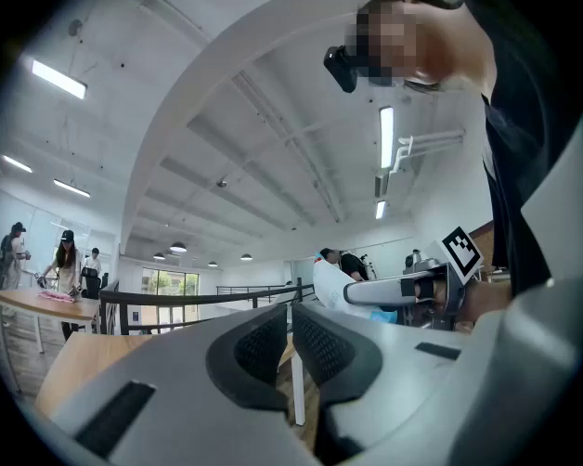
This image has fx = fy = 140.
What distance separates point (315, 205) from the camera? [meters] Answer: It's about 5.200 meters away.
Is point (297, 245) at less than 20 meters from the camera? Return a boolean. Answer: true
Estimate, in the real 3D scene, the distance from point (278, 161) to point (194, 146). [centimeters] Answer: Roughly 193.6 centimeters.
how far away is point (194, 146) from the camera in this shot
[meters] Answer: Roughly 2.392 meters from the viewpoint.
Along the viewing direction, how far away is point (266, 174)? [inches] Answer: It's 139.3 inches away.
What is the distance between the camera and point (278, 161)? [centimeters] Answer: 313.6 centimeters from the camera.
